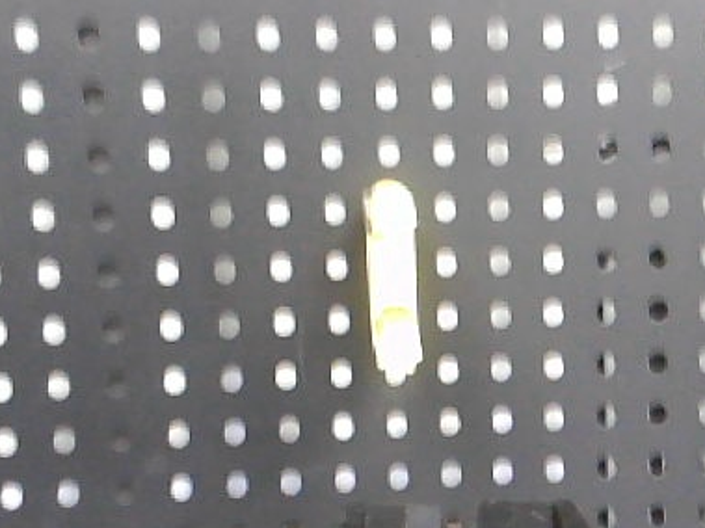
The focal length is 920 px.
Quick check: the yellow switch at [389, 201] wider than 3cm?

no

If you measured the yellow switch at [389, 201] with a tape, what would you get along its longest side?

around 6.0cm

